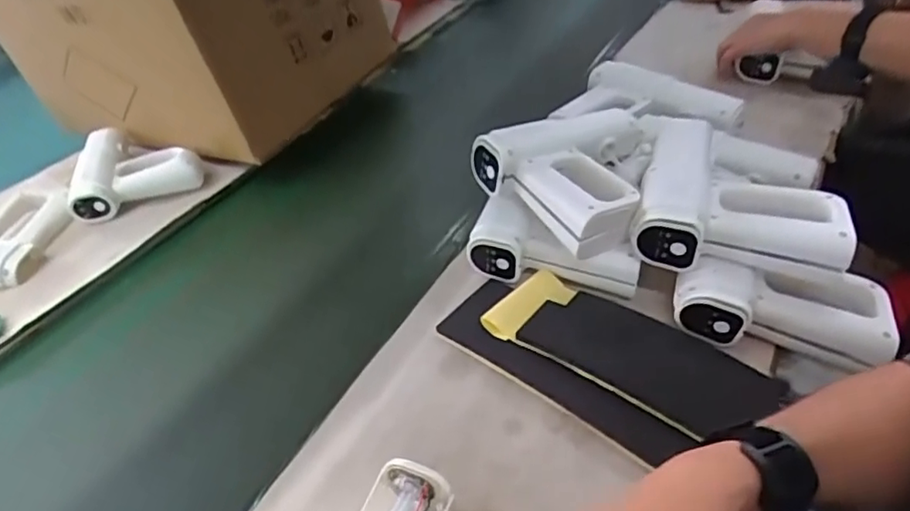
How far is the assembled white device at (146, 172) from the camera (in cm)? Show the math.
Endpoints: (67, 205), (200, 158)
Real span: about 21.5 cm
Span in the image = sqrt((200 - 67)^2 + (205 - 158)^2) = 141 px
Focal length: about 590 px
Distance from the camera = focal length * real span / span in the image = 590 * 21.5 / 141 = 90.0 cm
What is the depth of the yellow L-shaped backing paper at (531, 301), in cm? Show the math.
Endpoints: (492, 335), (560, 280)
Real span: about 8.9 cm
Span in the image = sqrt((560 - 492)^2 + (335 - 280)^2) = 87 px
Distance from the camera = focal length * real span / span in the image = 590 * 8.9 / 87 = 60.4 cm
